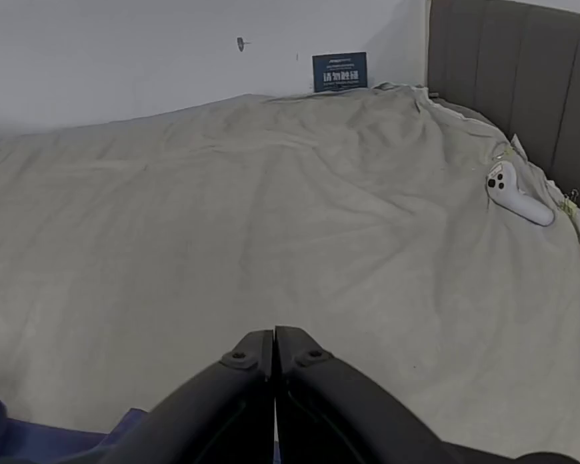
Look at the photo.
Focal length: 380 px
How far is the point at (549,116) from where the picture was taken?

0.533m.

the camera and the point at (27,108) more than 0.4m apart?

Yes.

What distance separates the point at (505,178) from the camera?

0.530m.

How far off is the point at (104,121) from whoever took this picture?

1.144m.

